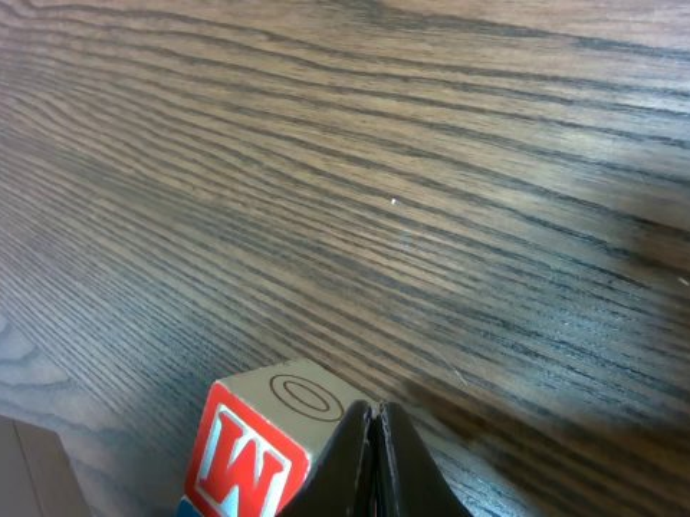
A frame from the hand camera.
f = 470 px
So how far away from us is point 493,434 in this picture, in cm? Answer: Estimated at 9.6 cm.
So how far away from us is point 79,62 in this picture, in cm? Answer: Estimated at 19.9 cm.
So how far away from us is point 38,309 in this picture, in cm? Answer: Estimated at 21.9 cm.
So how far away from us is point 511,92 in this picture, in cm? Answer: Estimated at 9.5 cm.
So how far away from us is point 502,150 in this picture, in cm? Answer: Estimated at 9.6 cm.
